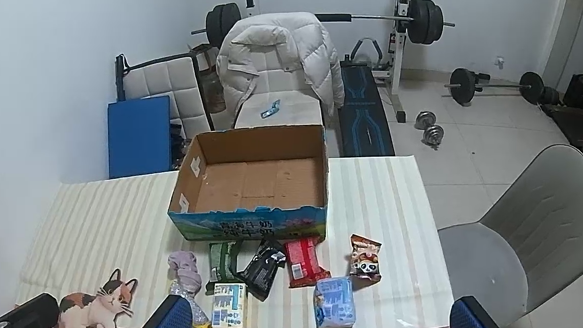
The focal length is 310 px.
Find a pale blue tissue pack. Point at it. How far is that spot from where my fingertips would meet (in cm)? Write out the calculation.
Where the fingertips would meet: pixel (322, 292), depth ≈ 12.9 cm
Pale blue tissue pack: pixel (334, 303), depth ≈ 55.8 cm
Ahead = object depth - fingertip depth = 55.8 - 12.9 = 42.9 cm
Right of the fingertips ≈ 2.5 cm
Down from the fingertips ≈ 14.1 cm
Distance = √(ahead² + right² + down²) = √(42.9² + 2.5² + 14.1²) = 45.2 cm
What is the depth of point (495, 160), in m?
1.80
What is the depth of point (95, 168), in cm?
101.8
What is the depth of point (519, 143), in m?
1.91
